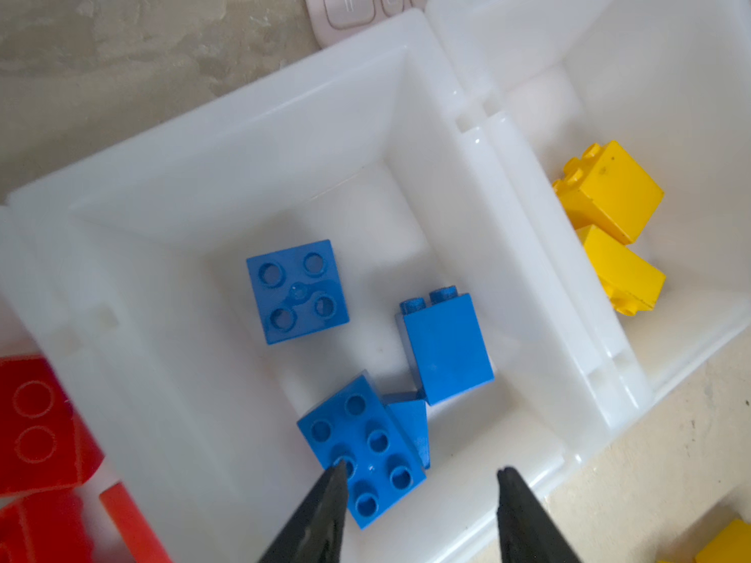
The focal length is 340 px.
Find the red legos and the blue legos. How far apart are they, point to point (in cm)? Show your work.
Red legos: pixel (28, 426), depth ≈ 12.8 cm
Blue legos: pixel (297, 291), depth ≈ 12.9 cm
Difference across the image ≈ 11.2 cm
Depth difference = 12.9 − 12.8 = 0.1 cm
Total distance = √(difference across the image² + depth difference²) = √(11.2² + 0.1²) = 11.2 cm
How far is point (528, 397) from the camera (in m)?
0.162
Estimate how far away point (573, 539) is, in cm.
19.6
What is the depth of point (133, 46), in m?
0.160
